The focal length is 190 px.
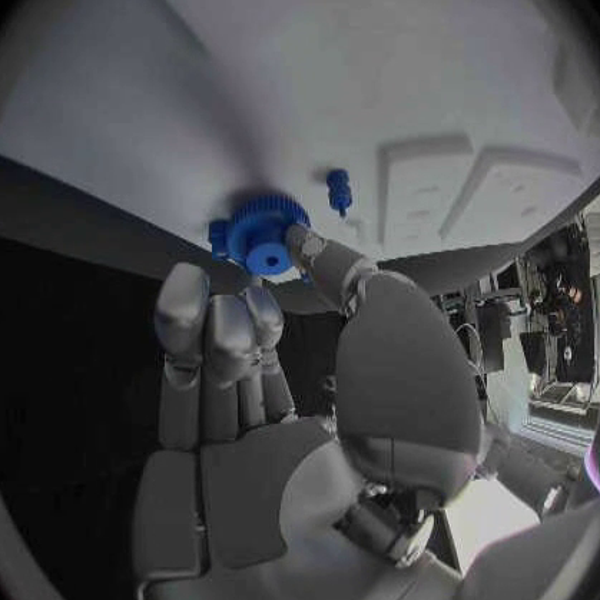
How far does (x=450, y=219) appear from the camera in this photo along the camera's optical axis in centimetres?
13.4

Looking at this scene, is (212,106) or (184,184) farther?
(184,184)

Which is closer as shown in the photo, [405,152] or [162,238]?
[405,152]

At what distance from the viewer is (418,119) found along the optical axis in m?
0.07

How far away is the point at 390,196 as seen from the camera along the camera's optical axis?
0.365ft

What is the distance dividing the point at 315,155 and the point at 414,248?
0.17 meters

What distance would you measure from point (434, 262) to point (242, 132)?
0.32 metres

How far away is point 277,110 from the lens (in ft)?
0.22

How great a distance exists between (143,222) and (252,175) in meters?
0.10

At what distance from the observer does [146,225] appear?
126 millimetres

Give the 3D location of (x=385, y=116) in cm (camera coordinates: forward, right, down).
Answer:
(6.8, 3.9, -6.7)

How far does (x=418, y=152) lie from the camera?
78mm

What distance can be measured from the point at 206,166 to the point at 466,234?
24.4cm

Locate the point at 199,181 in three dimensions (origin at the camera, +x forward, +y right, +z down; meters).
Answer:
(0.096, -0.058, -0.056)

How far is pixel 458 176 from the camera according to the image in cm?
8.7

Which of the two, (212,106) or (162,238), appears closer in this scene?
(212,106)

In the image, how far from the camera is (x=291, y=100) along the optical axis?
0.06 m
